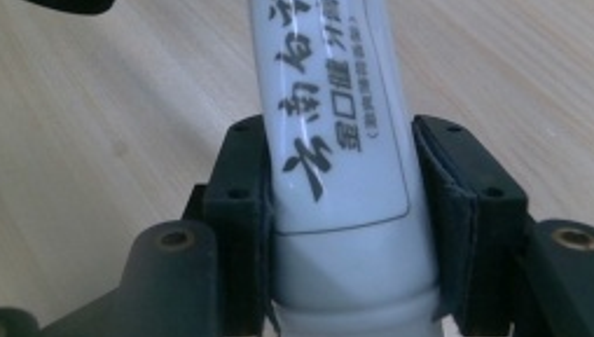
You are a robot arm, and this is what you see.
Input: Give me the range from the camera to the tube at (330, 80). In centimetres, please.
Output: 8.1 centimetres
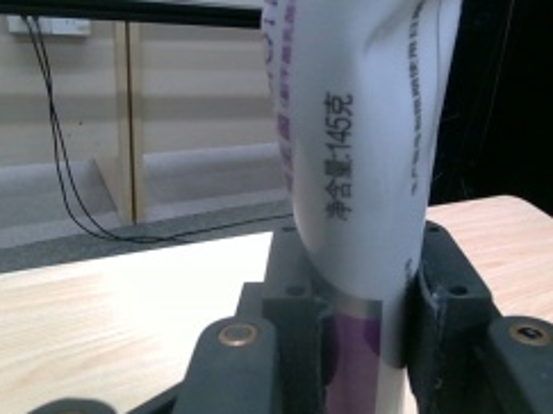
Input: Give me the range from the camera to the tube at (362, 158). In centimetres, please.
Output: 7.0 centimetres
